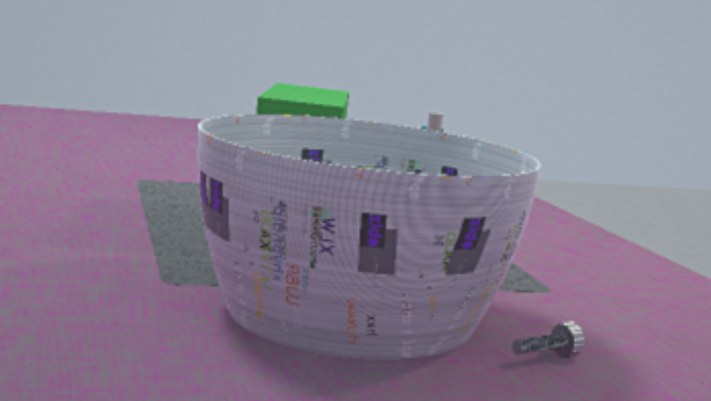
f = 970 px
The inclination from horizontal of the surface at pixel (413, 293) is 73°.
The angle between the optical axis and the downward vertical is 79°.
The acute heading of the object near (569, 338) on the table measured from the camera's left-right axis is 32°.
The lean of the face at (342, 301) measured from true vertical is 18°.
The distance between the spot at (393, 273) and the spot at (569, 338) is 6 in.
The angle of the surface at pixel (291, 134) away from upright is 4°.
